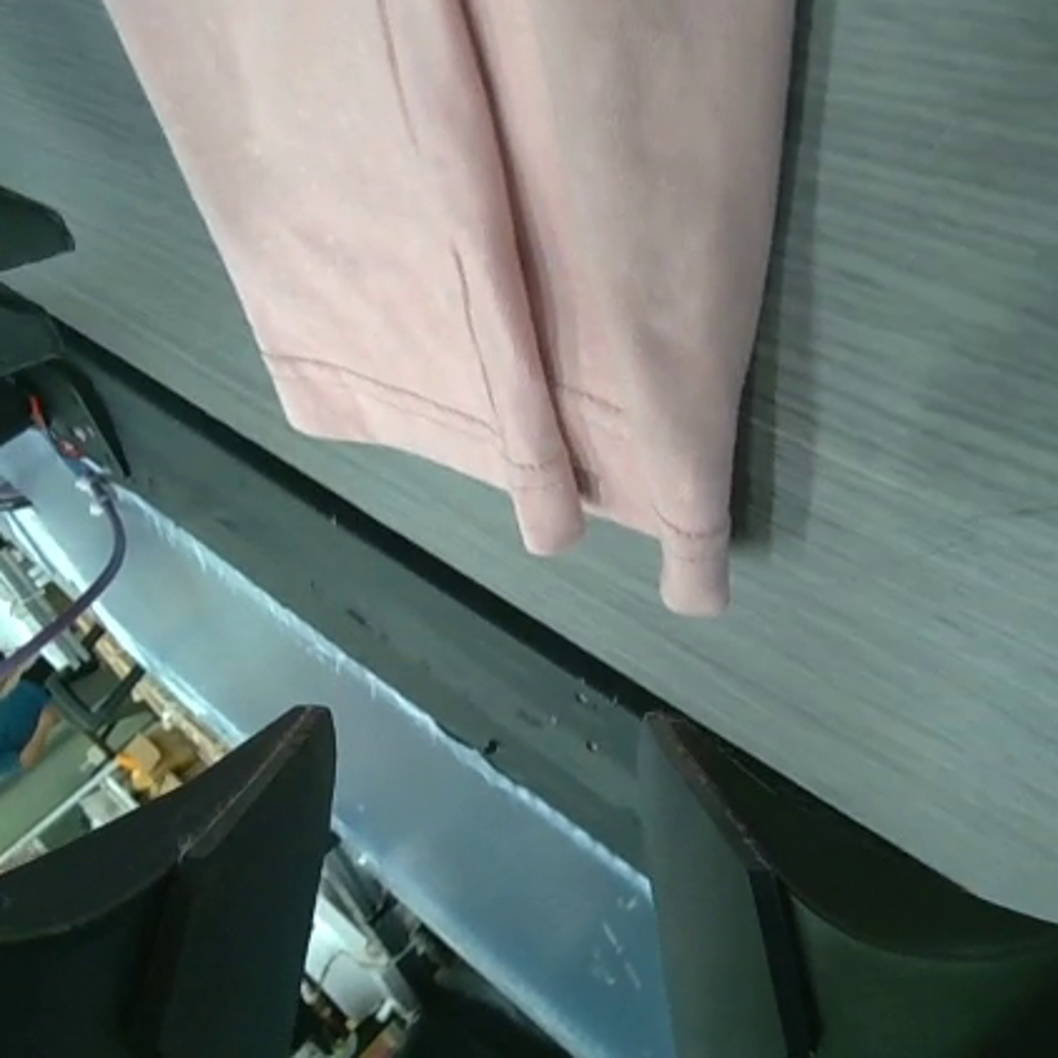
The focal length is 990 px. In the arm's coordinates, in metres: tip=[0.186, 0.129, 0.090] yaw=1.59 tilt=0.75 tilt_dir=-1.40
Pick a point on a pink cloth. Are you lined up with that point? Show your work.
Pink cloth: at (487, 214)
Where the gripper would land if lowered vertically: (744, 470)
Error right in the image ≈ -0.063 m
Error up in the image ≈ 0.024 m
Image right, in the arm's axes = (cos(yaw), sin(yaw)) = (cos(1.59), sin(1.59)) = (-0.019, 1.000)
Image up, in the arm's axes = (-sin(yaw), cos(yaw)) = (-1.000, -0.019)
Move = error right × image right + error up × image up = -0.063 × (-0.019, 1.000) + 0.024 × (-1.000, -0.019) = (-0.023, -0.063) m
New position = tip + move = (0.186, 0.129) + (-0.023, -0.063) = (0.163, 0.066) m
Length of the move = √((-0.023)² + (-0.063)²) = 0.067 m
Lined up (within 0.02 m)? 0.067 ≥ 0.02, so no
